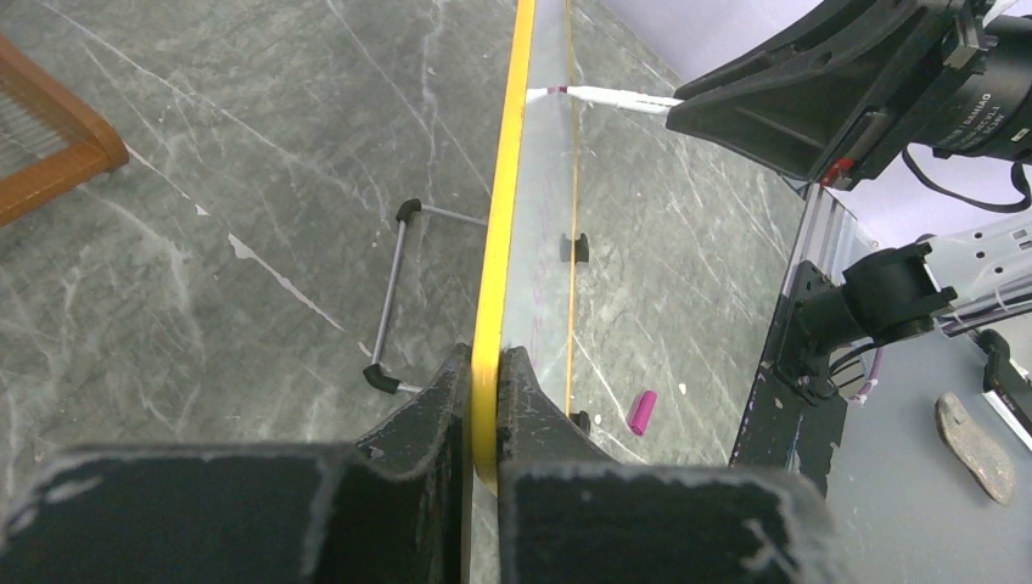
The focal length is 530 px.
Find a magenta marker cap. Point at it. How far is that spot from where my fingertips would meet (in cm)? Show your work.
Where the fingertips would meet: at (493, 357), depth ≈ 14.9 cm
Magenta marker cap: at (646, 400), depth ≈ 45.8 cm
Forward = object depth - fingertip depth = 45.8 - 14.9 = 30.9 cm
Right of the fingertips ≈ 12.2 cm
Down from the fingertips ≈ 7.5 cm
Total distance = √(forward² + right² + down²) = √(30.9² + 12.2² + 7.5²) = 34.1 cm
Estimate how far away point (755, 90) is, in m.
0.252
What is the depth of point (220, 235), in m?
0.347
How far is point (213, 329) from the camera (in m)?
0.322
